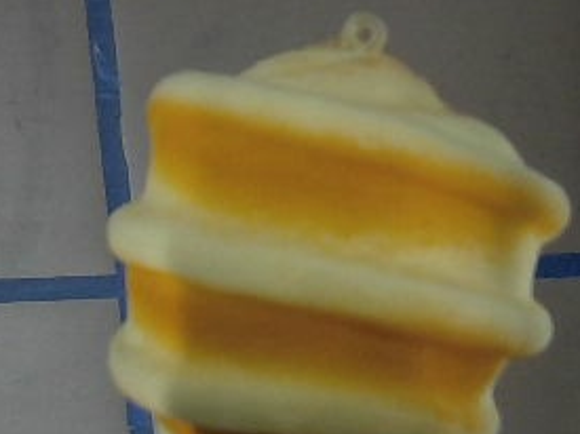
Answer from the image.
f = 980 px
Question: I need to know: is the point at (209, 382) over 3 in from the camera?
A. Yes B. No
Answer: A

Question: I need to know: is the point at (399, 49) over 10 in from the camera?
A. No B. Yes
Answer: B

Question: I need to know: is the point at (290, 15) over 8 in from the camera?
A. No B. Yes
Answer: B

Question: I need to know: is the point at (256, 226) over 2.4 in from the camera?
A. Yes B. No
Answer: A

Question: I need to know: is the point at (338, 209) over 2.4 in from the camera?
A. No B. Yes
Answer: B

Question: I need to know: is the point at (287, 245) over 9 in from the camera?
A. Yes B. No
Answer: B

